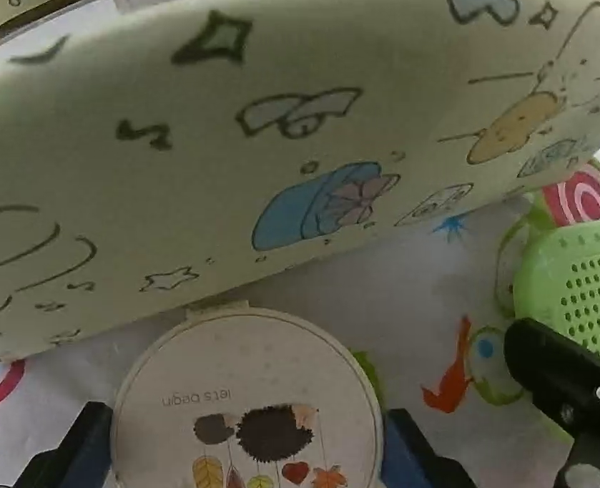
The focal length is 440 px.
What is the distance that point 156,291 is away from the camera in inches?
3.83

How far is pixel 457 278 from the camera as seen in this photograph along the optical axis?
139 mm

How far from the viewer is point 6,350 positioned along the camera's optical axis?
0.095 meters

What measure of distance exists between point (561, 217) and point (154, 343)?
157 mm

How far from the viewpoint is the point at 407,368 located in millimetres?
127

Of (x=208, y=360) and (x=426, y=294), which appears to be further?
(x=426, y=294)

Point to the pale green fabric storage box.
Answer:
[166,139]

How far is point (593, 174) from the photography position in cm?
16.7

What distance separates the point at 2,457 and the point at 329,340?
10.5 centimetres

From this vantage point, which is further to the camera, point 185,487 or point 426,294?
point 426,294

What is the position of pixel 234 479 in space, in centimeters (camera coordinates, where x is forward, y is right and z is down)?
(9.9, -1.5, 5.9)

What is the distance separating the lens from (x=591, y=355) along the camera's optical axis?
99mm

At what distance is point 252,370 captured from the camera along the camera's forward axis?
11.0cm

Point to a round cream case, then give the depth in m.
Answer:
(246, 440), 0.103 m

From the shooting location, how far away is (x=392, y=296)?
0.439ft

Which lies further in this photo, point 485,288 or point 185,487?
point 485,288

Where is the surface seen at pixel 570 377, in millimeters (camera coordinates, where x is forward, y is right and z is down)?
(99, 75, 33)

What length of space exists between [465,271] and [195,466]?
0.339 feet

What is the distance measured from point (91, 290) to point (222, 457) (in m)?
0.054
